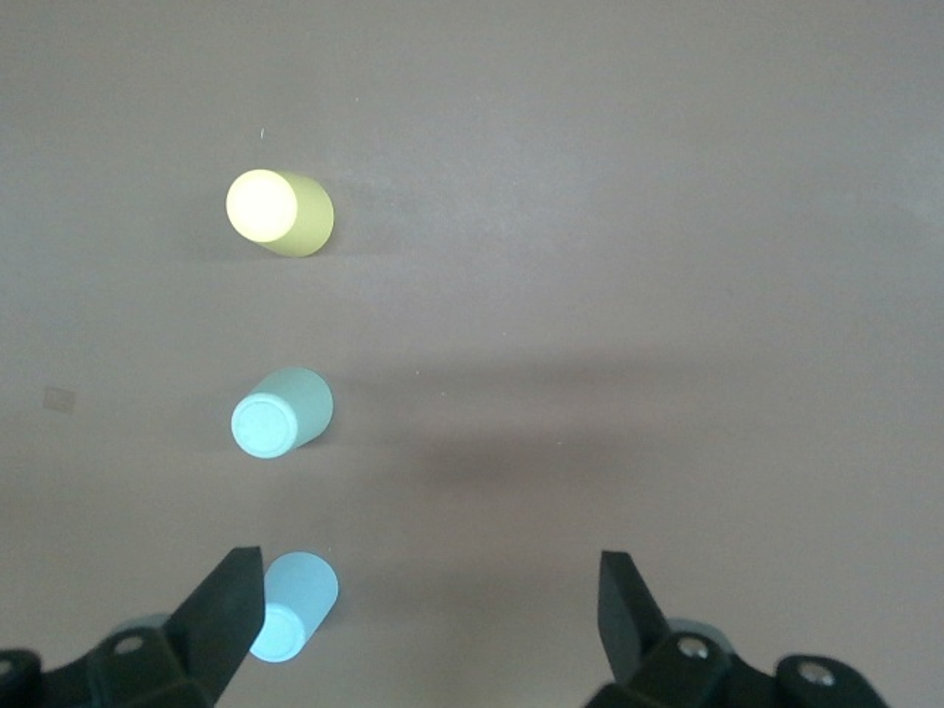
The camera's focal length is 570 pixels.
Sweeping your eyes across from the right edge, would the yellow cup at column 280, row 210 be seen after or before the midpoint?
after
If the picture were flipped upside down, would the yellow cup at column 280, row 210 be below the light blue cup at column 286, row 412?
yes
